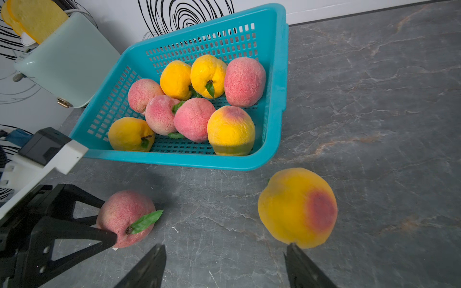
Q1. Distance check: which is closer to the gripper's fingertips, the yellow peach located at x=297, y=206 or the teal basket located at x=174, y=159?
A1. yellow peach

Q2. From the camera's view, is my hand to the left of the pink peach located at x=125, y=217?
A2. no

Q3. Using the pink peach located at x=125, y=217 as the baseline, is the yellow peach located at x=297, y=206 farther from the camera or closer to it?
A3. closer

Q4. The pink peach located at x=125, y=217 remains still. In the picture, must the teal basket located at x=174, y=159 travel down or up to get to it?
A4. down

